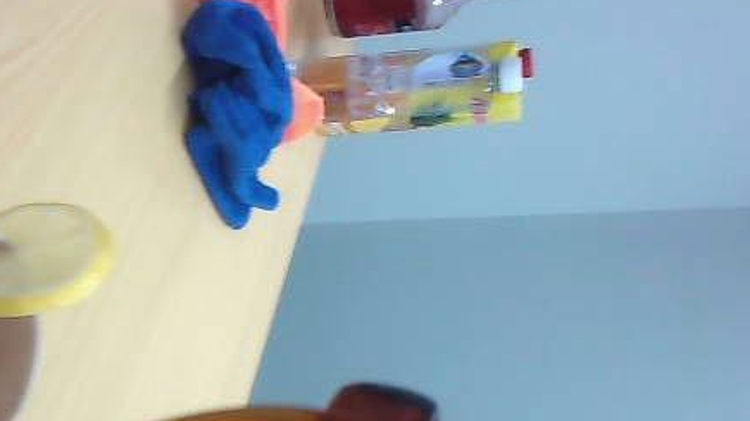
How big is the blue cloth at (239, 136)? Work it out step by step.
Real span ≈ 17.4 cm
Edges: (235, 0), (243, 225)
Apparent span = √((243 - 235)² + (225 - 0)²) = 225 px
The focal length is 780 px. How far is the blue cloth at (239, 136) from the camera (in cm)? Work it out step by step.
Distance from the camera = focal length × real span / apparent span = 780 × 17.4 / 225 = 60.3 cm
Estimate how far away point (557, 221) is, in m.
2.40
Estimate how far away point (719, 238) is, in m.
2.24
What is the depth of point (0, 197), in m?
0.40
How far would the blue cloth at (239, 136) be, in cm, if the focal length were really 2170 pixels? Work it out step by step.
Distance from the camera = focal length × real span / apparent span = 2170 × 17.4 / 225 = 167.8 cm
